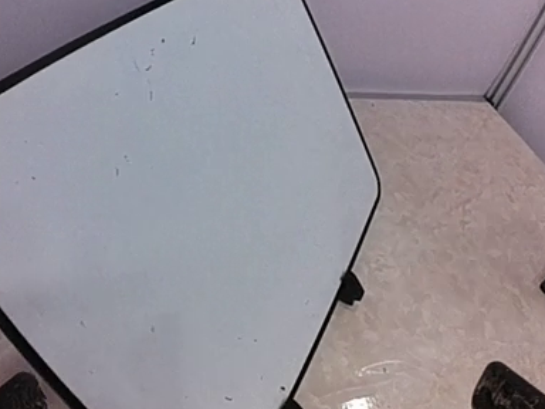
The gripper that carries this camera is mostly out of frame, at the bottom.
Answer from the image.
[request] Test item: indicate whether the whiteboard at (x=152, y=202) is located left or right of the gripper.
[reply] left
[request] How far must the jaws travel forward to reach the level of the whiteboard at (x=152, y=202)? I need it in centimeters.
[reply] 17.6 cm
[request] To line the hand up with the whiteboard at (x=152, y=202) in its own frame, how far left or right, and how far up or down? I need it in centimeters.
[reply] 5.7 cm left, then 6.1 cm down
